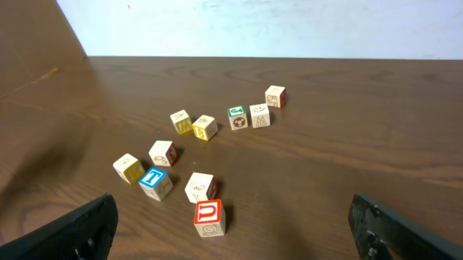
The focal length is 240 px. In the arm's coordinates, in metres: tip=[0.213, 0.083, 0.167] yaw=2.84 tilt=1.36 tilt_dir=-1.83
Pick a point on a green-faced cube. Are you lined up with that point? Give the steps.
Green-faced cube: pixel (236, 112)
Where the gripper would land if lowered straight down: below the picture
Offset right in the picture ≈ -0.016 m
Offset up in the picture ≈ 0.285 m
Picture right, in the arm's axes = (cos(yaw), sin(yaw)) = (cos(2.84), sin(2.84)) = (-0.955, 0.297)
Picture up, in the arm's axes = (-sin(yaw), cos(yaw)) = (-0.297, -0.955)
Move = offset right × picture right + offset up × picture up = -0.016 × (-0.955, 0.297) + 0.285 × (-0.297, -0.955) = (-0.069, -0.277) m
Target = tip + move = (0.213, 0.083) + (-0.069, -0.277) = (0.144, -0.194) m
Distance to move = √((-0.069)² + (-0.277)²) = 0.285 m
Lined up (within 0.02 m)? 0.285 ≥ 0.02, so no
